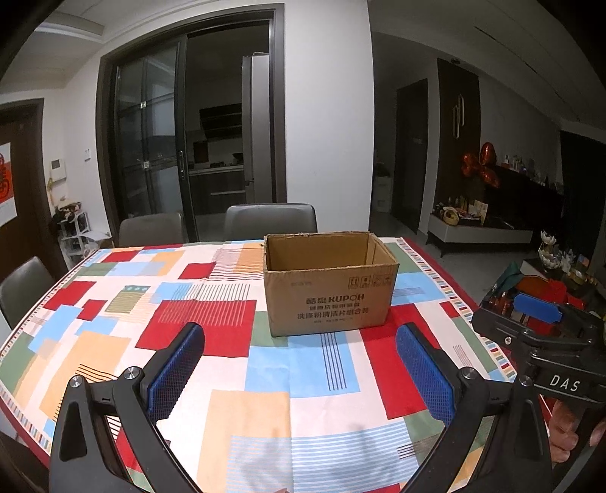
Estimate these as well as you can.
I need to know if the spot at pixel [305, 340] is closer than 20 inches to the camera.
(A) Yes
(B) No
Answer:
A
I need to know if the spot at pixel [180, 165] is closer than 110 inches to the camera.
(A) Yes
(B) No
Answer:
A
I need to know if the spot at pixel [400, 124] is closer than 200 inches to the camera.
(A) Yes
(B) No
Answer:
A
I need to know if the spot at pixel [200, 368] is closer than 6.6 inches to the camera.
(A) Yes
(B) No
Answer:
B
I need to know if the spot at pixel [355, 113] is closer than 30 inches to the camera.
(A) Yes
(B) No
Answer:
B
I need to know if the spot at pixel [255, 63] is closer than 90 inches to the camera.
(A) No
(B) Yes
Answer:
B
